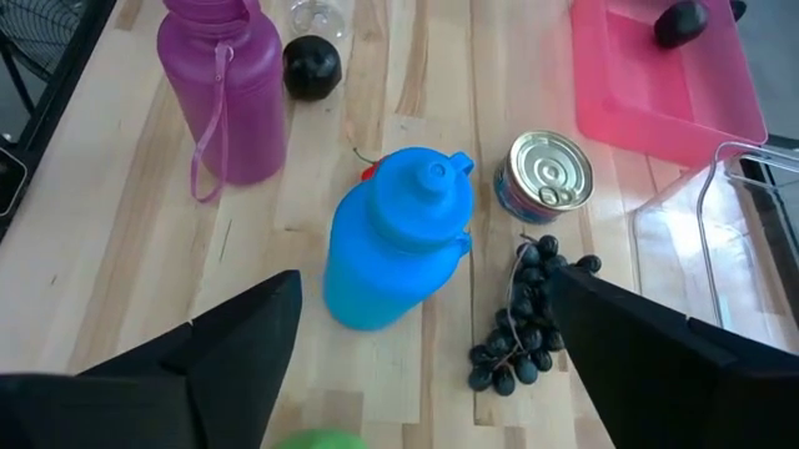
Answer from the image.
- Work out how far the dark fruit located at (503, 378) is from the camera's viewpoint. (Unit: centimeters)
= 31.5
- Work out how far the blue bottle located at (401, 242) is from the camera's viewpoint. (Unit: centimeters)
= 17.9
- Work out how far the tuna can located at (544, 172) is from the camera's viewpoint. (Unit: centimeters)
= 37.8
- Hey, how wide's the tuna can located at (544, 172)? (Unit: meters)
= 0.081
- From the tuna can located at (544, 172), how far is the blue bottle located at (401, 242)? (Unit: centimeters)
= 24.6
